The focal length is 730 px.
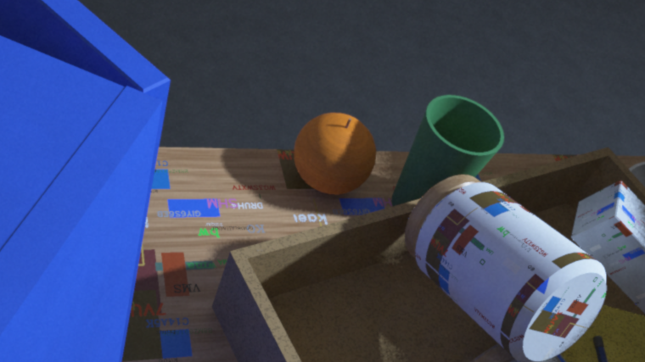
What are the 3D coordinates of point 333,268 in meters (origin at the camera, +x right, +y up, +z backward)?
(0.009, -0.070, -0.589)

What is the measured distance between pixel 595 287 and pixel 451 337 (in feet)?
0.502

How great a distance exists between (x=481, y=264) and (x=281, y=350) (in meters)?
0.142

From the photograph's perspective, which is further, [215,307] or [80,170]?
[215,307]

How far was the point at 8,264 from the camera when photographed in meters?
0.215

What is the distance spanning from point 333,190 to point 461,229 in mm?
162

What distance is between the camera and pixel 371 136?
0.644m

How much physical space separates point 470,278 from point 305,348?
143mm

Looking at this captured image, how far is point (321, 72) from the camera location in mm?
1947

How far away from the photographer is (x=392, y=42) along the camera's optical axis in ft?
6.973

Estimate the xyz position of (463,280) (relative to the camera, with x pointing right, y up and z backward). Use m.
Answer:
(0.094, -0.066, -0.492)

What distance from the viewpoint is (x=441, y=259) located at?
20.02 inches

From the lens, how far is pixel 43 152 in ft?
0.808

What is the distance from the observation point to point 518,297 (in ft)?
1.497

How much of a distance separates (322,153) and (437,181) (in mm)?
100

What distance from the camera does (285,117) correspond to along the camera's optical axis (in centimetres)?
179.6

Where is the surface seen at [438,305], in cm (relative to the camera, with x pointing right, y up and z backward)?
(9.7, -10.5, -61.5)

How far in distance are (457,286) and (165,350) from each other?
0.694ft

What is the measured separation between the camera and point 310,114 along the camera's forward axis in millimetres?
1829
